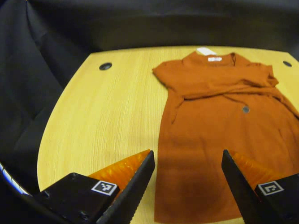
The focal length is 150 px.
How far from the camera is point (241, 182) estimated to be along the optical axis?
76 mm

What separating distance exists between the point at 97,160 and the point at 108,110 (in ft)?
0.498

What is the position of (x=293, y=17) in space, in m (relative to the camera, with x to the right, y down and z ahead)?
(0.611, -0.488, 0.243)

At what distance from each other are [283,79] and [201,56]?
352mm

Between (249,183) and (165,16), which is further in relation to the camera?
(165,16)

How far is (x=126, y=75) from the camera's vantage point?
0.463 m

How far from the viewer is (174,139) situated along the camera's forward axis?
11.14 inches

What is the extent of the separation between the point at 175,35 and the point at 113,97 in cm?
37.1

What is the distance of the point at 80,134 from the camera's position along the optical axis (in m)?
0.336

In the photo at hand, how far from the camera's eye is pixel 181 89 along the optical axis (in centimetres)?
36.3

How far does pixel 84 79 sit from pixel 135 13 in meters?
0.326

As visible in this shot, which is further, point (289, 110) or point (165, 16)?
point (165, 16)

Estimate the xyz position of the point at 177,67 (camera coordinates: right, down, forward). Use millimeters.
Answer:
(86, -162, 432)

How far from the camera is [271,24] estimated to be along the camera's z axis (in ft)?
1.098

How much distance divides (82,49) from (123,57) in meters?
0.245

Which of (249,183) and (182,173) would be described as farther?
(182,173)

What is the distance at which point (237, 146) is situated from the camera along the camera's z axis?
0.244 meters

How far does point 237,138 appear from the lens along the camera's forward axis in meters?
0.256

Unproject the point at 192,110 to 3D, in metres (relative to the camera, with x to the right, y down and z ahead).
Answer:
(0.101, -0.002, 0.324)

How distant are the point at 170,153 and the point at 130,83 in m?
0.270

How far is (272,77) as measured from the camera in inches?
12.63
